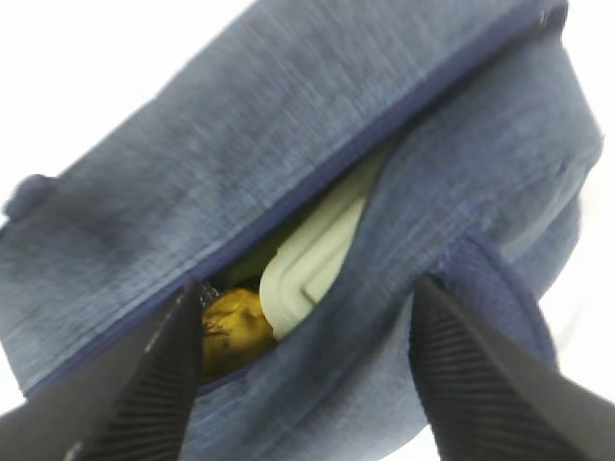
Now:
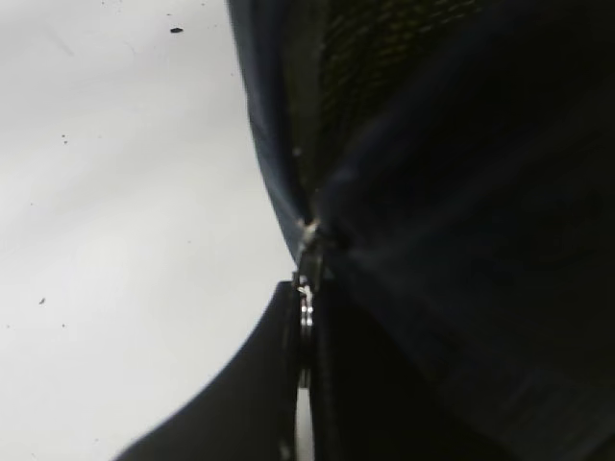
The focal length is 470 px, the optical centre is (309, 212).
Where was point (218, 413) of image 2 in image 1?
on the gripper
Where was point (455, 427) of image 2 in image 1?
on the gripper
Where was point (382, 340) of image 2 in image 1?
on the gripper
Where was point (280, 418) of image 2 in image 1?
on the gripper
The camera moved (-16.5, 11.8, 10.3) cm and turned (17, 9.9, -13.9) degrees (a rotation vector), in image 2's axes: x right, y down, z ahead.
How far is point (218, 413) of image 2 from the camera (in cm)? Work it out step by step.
Match in image 1: it moves with the camera, so can't triangulate
Depth ≈ 6.8 cm
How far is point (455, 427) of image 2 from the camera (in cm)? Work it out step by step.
Match in image 1: it moves with the camera, so can't triangulate
Depth ≈ 6.4 cm
